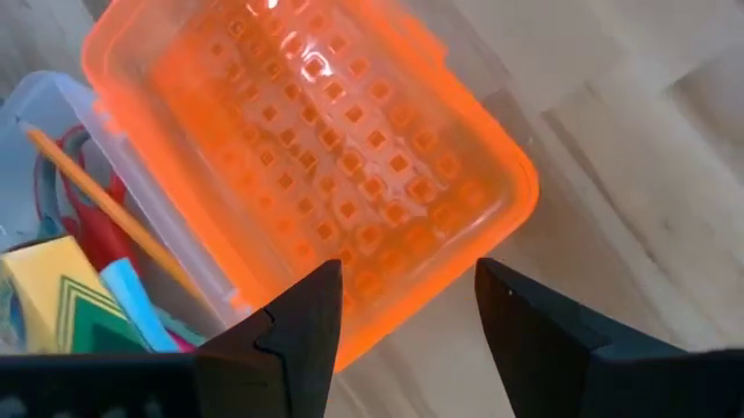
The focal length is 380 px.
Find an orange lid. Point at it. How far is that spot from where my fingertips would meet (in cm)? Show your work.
Where the fingertips would meet: pixel (415, 274), depth ≈ 10.9 cm
Orange lid: pixel (313, 174), depth ≈ 20.2 cm
Ahead = object depth - fingertip depth = 20.2 - 10.9 = 9.3 cm
Right of the fingertips ≈ -4.6 cm
Down from the fingertips ≈ -3.7 cm
Straight-line distance = √(ahead² + right² + down²) = √(9.3² + (-4.6)² + (-3.7)²) = 11.0 cm
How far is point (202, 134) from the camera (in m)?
0.217
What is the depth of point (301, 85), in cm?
20.4
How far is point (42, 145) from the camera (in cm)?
20.4
